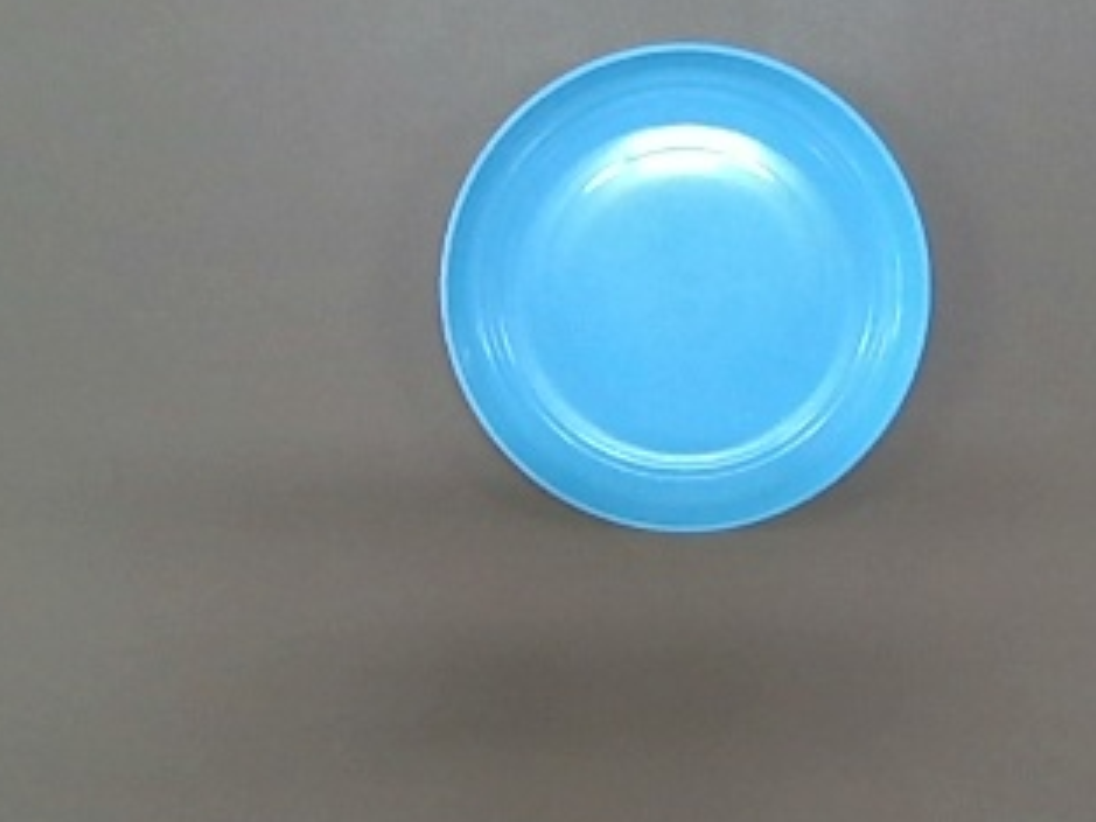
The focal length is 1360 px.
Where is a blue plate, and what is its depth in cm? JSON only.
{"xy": [684, 239], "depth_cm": 56.3}
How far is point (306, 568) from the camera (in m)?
0.59
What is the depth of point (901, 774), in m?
0.61
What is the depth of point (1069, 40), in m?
0.56
